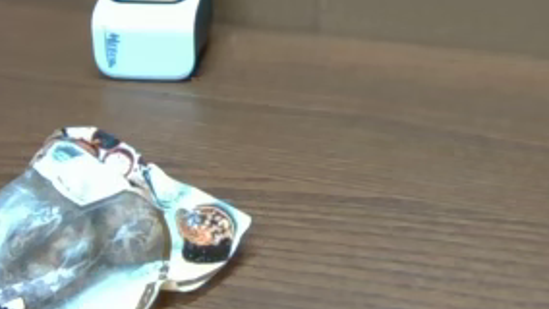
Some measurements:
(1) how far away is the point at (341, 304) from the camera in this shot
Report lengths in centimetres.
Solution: 34
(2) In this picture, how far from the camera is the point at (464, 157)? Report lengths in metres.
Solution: 0.44
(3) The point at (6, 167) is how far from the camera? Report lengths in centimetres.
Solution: 45
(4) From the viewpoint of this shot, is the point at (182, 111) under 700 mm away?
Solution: yep
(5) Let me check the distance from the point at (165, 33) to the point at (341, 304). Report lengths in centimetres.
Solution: 29
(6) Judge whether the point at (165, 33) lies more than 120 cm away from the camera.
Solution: nope
